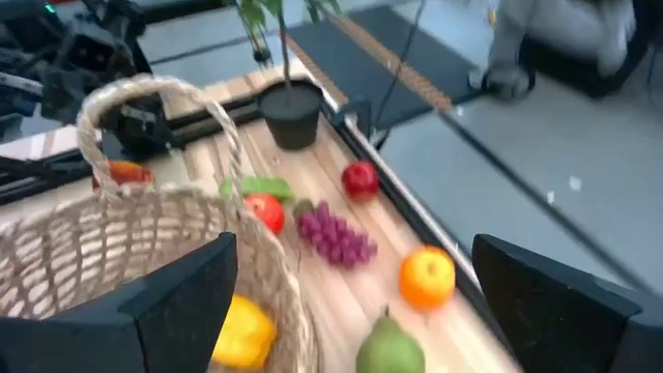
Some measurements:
From the fingertips, how far forward (along the gripper axis) is the pepper at (247, 337)?
=> 7.2 in along the approach axis.
From the fingertips, how far forward (along the gripper axis) is the basket at (77, 250)?
=> 8.9 in along the approach axis.
From the fingertips, how far forward (along the gripper axis) is the red apple at (359, 180)?
=> 16.2 in along the approach axis.
